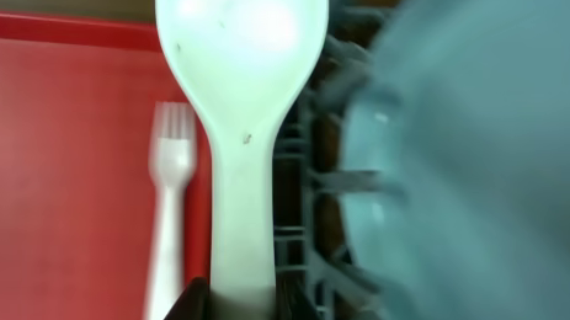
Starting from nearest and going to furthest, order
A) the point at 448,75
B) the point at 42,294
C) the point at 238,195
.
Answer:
the point at 238,195
the point at 448,75
the point at 42,294

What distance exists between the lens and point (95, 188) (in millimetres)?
251

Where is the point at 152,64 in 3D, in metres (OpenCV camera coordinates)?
(-0.091, -0.065, 0.262)

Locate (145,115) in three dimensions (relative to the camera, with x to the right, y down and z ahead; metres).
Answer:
(-0.094, -0.030, 0.259)

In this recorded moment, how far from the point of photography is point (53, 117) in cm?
25.0

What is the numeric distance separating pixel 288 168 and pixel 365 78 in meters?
0.075

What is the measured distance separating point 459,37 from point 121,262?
23.2 cm

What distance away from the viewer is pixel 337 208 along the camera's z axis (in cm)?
26.1

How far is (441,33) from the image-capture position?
198 mm

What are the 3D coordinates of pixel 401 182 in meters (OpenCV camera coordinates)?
(0.064, 0.013, 0.232)

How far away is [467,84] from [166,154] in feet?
0.576

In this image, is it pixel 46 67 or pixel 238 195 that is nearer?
pixel 238 195

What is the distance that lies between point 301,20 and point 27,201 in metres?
0.224

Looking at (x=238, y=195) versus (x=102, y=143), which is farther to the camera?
(x=102, y=143)

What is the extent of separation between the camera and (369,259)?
0.785ft

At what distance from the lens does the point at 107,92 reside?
10.10 inches

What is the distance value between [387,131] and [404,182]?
0.030 metres

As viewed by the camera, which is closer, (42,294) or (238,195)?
(238,195)

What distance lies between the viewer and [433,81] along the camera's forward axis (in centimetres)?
20.9

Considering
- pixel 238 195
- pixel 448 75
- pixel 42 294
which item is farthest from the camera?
pixel 42 294

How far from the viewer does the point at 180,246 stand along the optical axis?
0.252m

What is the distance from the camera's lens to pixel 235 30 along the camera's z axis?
116 millimetres

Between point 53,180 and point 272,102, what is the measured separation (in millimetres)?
204
